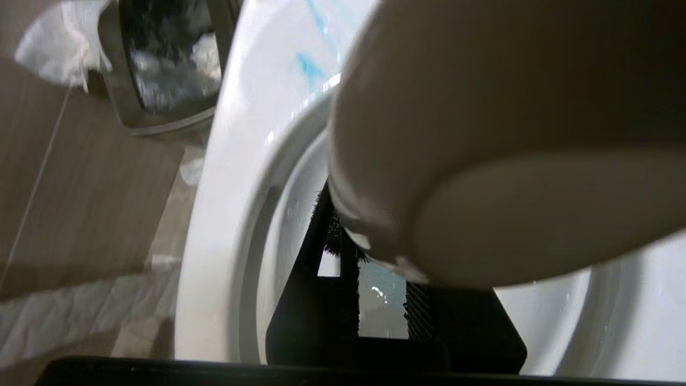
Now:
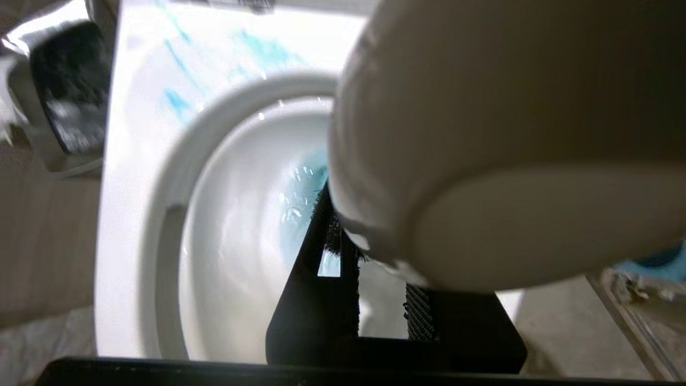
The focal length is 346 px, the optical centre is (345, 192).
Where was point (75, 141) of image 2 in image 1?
[153, 98]
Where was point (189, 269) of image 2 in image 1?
[272, 261]
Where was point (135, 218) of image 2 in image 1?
[239, 197]
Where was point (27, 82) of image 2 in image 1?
[114, 27]
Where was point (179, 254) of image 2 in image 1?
[265, 243]
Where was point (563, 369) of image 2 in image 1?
out of view
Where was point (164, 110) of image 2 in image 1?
[293, 77]
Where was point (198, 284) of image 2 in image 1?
[278, 279]
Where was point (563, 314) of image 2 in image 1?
hidden
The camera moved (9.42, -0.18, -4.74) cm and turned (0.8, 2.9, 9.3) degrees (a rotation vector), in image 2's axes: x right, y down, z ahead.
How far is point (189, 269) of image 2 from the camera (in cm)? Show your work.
In image 1: (272, 261)
Lens distortion: small
With the camera's turn undone = (272, 261) rotated by (-0.8, -2.9, -9.3) degrees = (266, 279)
Shift in x = 266 − 189 = 77 px
Pixels from centre = 266 − 345 = -79 px
Depth = (focal length × move right − pixels from centre × move ahead) / shift = (346 × 9.42 − (-79) × (-4.74)) / 77 = (3259.32 − 374.46) / 77 = 2884.86 / 77 = 37.5 cm
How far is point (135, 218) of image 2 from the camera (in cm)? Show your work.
In image 1: (239, 197)
Lens distortion: small
With the camera's turn undone = (239, 197) rotated by (-0.8, -2.9, -9.3) degrees = (222, 221)
Shift in x = 222 − 135 = 87 px
Pixels from centre = 222 − 345 = -123 px
Depth = (focal length × move right − pixels from centre × move ahead) / shift = (346 × 9.42 − (-123) × (-4.74)) / 87 = (3259.32 − 583.02) / 87 = 2676.3 / 87 = 30.8 cm
